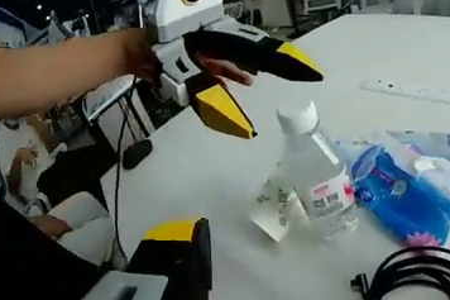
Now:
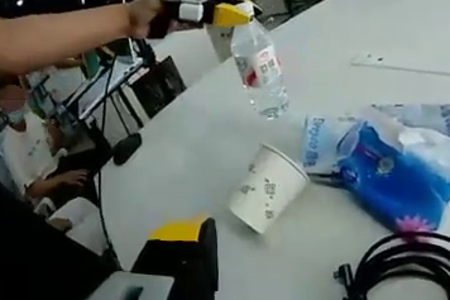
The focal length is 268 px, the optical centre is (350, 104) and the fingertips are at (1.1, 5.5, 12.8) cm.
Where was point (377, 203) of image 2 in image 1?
[391, 220]
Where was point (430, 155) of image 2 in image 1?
[440, 180]
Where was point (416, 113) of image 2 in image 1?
[425, 140]
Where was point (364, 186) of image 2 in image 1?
[379, 205]
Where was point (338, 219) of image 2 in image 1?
[354, 233]
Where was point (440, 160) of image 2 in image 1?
[449, 185]
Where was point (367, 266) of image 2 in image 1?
[382, 275]
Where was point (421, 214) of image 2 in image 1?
[430, 231]
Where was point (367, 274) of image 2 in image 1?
[382, 282]
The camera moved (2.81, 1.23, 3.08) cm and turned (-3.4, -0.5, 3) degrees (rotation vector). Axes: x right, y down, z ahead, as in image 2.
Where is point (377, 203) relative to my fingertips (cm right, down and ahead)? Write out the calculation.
In image 1: (391, 220)
Lens distortion: too large to triangulate
Depth ≈ 26.1 cm
Right of the camera ≈ 2.8 cm
Down from the camera ≈ 10.1 cm
From the fingertips = (right, down, depth) − fingertips = (2.8, 10.1, 26.1) − (1.1, 5.5, 12.8) = (1.7, 4.6, 13.3) cm
Is that point where the fingertips would close? no
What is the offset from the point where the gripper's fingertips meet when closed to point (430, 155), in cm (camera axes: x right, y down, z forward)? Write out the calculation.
In image 1: (440, 180)
Lens distortion: too large to triangulate
Depth ≈ 24.3 cm
Right of the camera ≈ 7.6 cm
Down from the camera ≈ 4.8 cm
From the fingertips = (right, down, depth) − fingertips = (7.6, 4.8, 24.3) − (1.1, 5.5, 12.8) = (6.5, -0.7, 11.5) cm
Is that point where the fingertips would close? no
